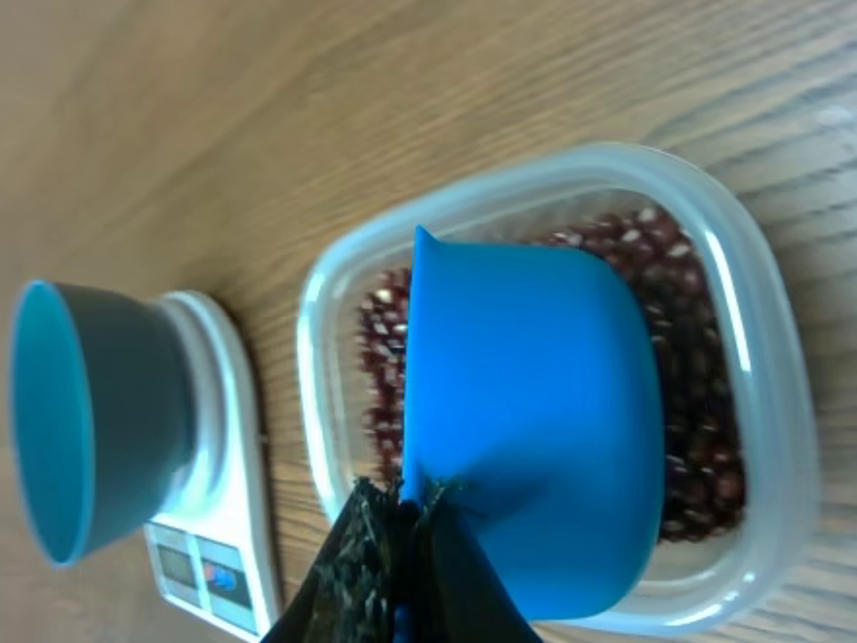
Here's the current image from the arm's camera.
Input: tell me up or down in the wrist image to point at the white scale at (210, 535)
Output: down
Input: Is the gripper lined up with the scoop to within 5 cm? Answer yes or no.
Output: Yes.
Input: Relative to my fingertips, how far to the side is the white scale? I need it in cm.
Output: left: 13.3
Input: Would moving the gripper 10 cm in its pointing direction leave it still before the blue bowl at (102, 381)? Answer yes or no.
Output: Yes.
